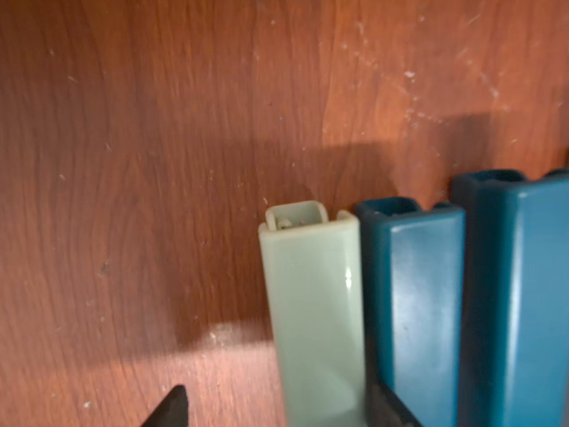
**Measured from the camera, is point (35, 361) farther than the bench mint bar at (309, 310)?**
yep

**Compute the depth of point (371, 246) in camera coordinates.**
8.6 centimeters

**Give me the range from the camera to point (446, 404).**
9.3 centimeters

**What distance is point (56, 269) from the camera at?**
10.6 centimeters

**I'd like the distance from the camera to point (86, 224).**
10.4 centimeters

